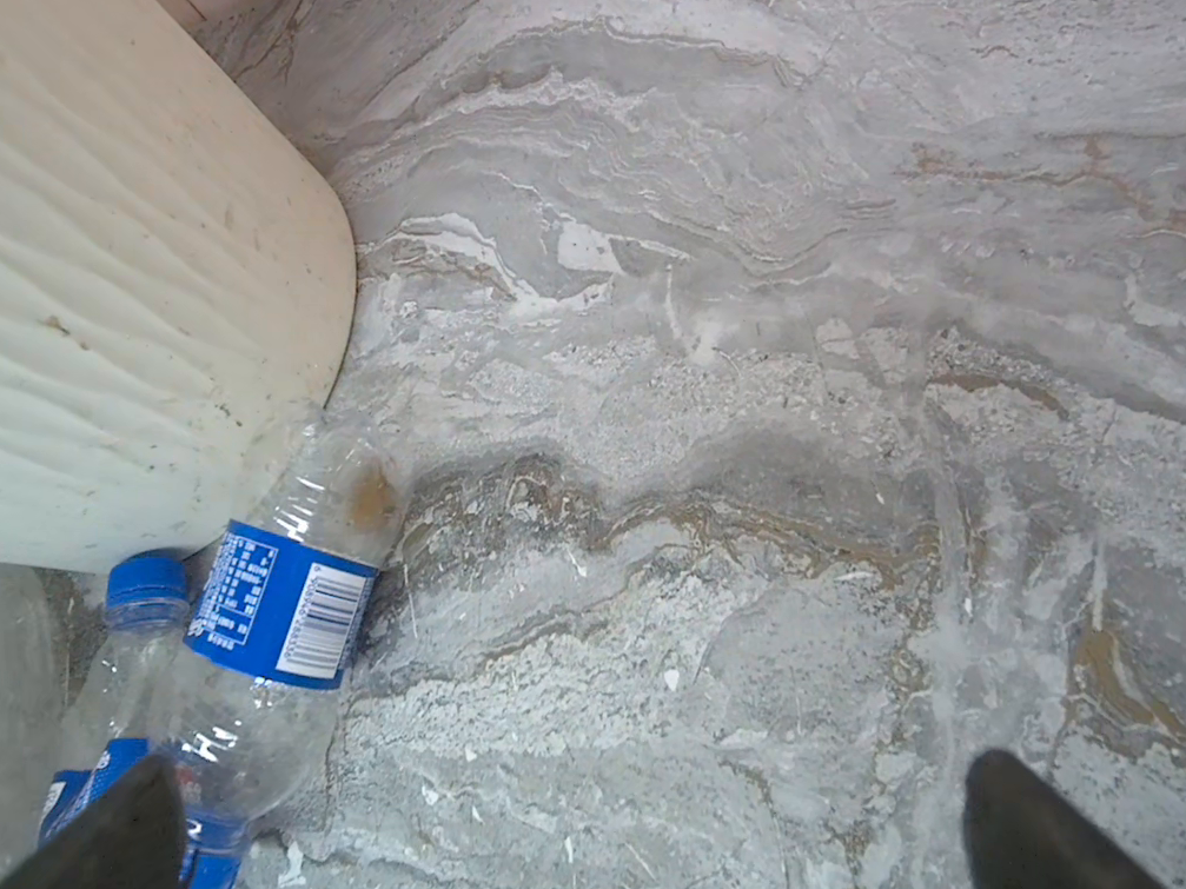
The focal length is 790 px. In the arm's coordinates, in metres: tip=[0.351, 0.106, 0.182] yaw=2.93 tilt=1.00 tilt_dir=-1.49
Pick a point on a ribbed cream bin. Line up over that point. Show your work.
Ribbed cream bin: pixel (25, 363)
Where the gripper would land: (799, 785)
Gap right in the picture ≈ -0.199 m
Gap up in the picture ≈ 0.111 m
Picture right, in the arm's axes = (cos(yaw), sin(yaw)) = (cos(2.93), sin(2.93)) = (-0.978, 0.210)
Picture up, in the arm's axes = (-sin(yaw), cos(yaw)) = (-0.210, -0.978)
Move = gap right · picture right + gap up · picture up = -0.199 · (-0.978, 0.210) + 0.111 · (-0.210, -0.978) = (0.171, -0.150) m
Goal = tip + move = (0.351, 0.106) + (0.171, -0.150) = (0.522, -0.044) m
Length of the move = √(0.171² + (-0.150)²) = 0.227 m
Lined up already (within 0.02 m)? 0.227 ≥ 0.02, so no
